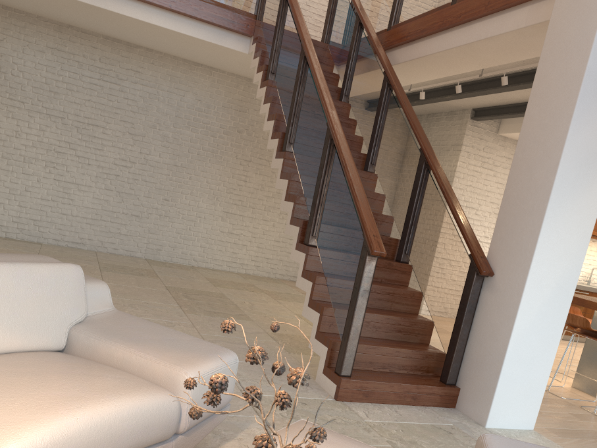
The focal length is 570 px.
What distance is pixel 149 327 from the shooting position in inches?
107

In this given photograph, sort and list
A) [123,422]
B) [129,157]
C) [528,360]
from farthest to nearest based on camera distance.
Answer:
1. [129,157]
2. [528,360]
3. [123,422]

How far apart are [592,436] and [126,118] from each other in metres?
6.96

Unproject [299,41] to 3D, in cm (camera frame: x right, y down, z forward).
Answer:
(2, -171, 586)

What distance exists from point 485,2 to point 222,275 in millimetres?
5021

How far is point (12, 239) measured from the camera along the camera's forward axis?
7919 mm

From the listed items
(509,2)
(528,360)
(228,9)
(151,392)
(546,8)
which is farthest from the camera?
(228,9)

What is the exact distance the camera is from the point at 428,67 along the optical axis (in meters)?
6.29

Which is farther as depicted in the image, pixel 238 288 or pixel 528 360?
pixel 238 288

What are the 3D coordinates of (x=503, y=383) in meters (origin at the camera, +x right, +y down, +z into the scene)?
(1.41, 1.08, 3.78)

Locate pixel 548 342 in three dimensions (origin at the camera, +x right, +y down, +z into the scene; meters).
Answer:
(1.74, 0.82, 3.88)

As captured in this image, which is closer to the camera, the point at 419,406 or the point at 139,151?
the point at 419,406

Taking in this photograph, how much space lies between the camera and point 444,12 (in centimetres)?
566

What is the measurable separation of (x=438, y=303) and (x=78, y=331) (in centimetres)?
283

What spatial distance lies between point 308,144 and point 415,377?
87.8 inches

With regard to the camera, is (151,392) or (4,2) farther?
(4,2)

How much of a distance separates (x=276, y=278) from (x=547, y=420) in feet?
18.6

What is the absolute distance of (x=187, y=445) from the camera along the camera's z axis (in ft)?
7.68

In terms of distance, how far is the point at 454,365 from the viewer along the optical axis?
162 inches

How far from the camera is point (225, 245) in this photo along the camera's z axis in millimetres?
9025

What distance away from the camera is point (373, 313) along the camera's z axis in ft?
14.3

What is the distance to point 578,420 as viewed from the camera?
174 inches

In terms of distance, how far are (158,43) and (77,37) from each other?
107cm
